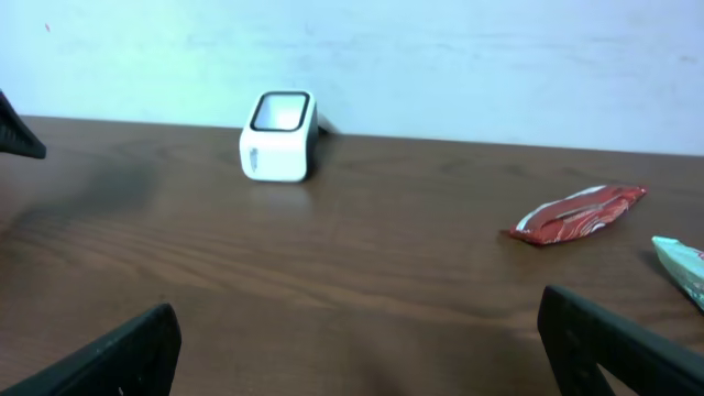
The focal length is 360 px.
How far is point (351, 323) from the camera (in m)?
0.286
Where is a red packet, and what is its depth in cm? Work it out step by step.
Location: (565, 219)
Edges: (571, 195), (586, 236)
Size in the image = √((586 − 571)² + (236 − 195)²) = 44 px
Physical size ≈ 4.3 cm
Distance from the camera = focal length × physical size ÷ size in the image = 360 × 4.3 ÷ 44 = 35.2 cm
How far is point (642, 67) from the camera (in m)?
0.456
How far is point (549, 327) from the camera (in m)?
0.090
